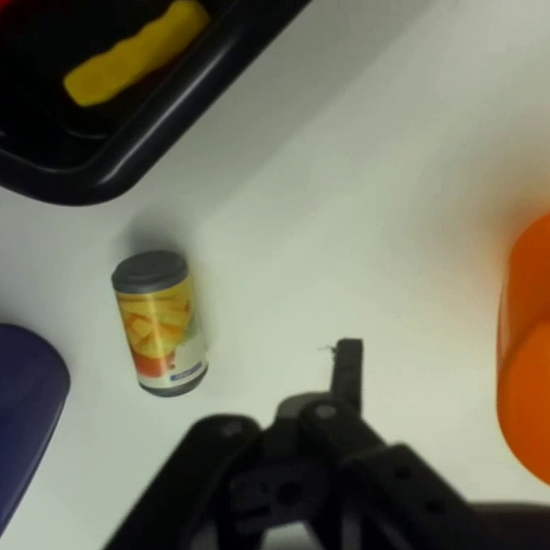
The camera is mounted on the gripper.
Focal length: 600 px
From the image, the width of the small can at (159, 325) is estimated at 3 centimetres.
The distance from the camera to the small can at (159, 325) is 22 centimetres.
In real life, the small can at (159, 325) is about 6 centimetres long.
